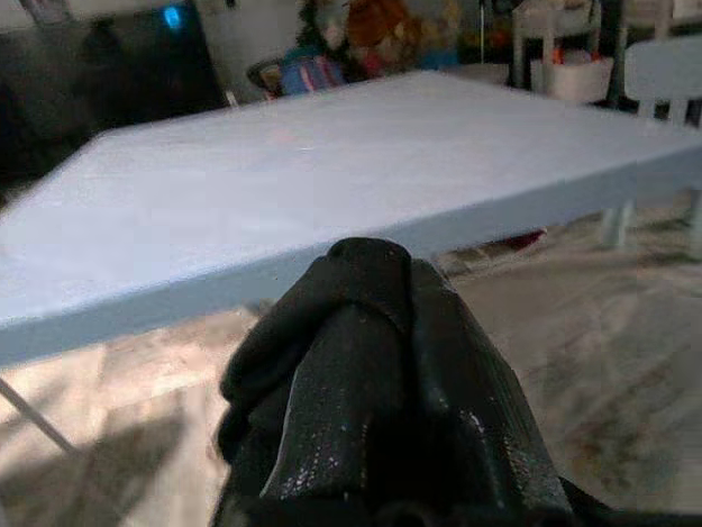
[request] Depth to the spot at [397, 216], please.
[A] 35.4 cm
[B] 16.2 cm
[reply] [A] 35.4 cm
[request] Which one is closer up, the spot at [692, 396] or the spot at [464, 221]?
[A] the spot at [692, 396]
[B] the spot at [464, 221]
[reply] [B] the spot at [464, 221]
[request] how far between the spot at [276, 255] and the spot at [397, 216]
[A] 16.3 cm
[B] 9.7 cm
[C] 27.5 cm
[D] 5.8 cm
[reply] [B] 9.7 cm
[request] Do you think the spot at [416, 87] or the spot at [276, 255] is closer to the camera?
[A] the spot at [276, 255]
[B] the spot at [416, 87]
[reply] [A] the spot at [276, 255]
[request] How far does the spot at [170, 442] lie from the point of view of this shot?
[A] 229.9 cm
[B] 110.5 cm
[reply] [B] 110.5 cm
